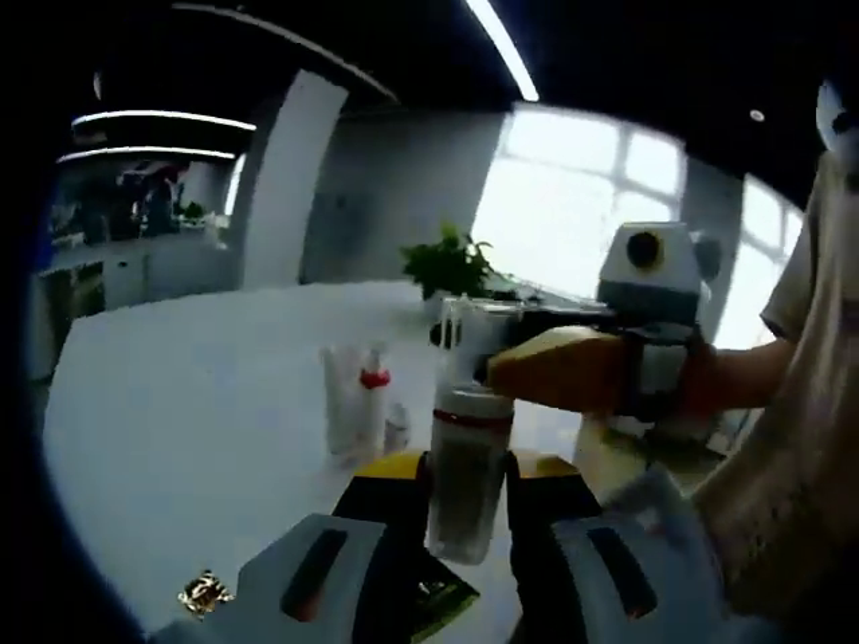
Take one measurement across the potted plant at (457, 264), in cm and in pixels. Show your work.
Real size ≈ 27.1 cm
Endpoints: (420, 285), (481, 251)
Size in the image = √((481 - 420)² + (285 - 251)²) = 70 px
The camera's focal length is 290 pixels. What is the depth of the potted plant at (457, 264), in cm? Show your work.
Distance from the camera = focal length × real size / size in the image = 290 × 27.1 / 70 = 112.3 cm
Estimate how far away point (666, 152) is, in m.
1.621
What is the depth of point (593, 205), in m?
2.017
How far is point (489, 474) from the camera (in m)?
0.094
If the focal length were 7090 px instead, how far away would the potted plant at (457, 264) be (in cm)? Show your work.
Distance from the camera = focal length × real size / size in the image = 7090 × 27.1 / 70 = 2744.8 cm
